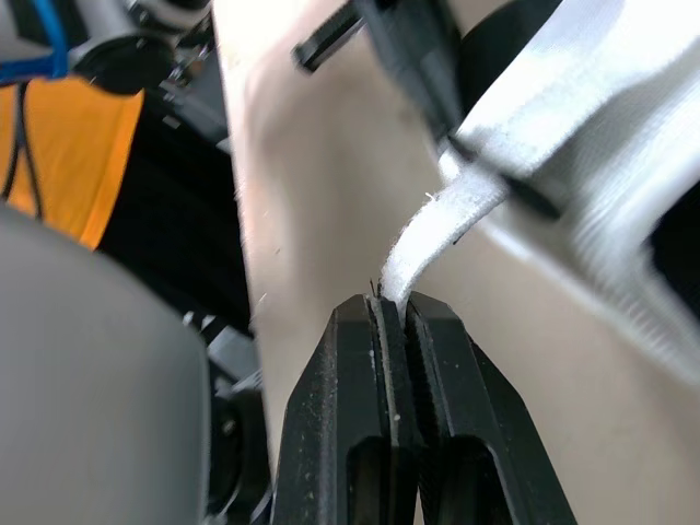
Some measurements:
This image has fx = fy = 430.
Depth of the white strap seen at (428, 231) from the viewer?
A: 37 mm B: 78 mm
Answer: B
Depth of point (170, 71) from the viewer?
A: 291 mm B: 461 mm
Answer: A
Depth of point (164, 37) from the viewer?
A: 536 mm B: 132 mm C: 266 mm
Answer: C
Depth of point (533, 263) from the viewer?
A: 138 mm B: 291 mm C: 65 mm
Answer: A
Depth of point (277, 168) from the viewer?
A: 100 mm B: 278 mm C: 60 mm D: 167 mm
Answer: B
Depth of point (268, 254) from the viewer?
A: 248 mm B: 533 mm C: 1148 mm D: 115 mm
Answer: A
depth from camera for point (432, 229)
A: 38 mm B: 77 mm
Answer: B
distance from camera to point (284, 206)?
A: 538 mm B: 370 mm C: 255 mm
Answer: C
